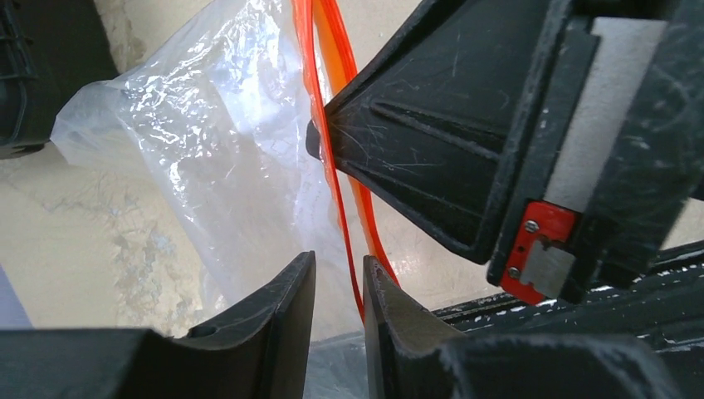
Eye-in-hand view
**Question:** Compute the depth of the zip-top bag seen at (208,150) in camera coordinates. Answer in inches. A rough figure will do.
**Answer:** The zip-top bag seen at (208,150) sits about 13 inches away.

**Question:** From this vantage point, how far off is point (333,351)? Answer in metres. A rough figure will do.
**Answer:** The depth is 0.36 metres.

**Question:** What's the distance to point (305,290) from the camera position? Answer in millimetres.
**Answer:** Maybe 122 millimetres.

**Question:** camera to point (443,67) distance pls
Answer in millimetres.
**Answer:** It's 89 millimetres away.

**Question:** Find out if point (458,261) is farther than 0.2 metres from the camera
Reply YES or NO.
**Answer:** YES

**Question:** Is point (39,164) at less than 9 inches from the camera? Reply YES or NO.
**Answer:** NO

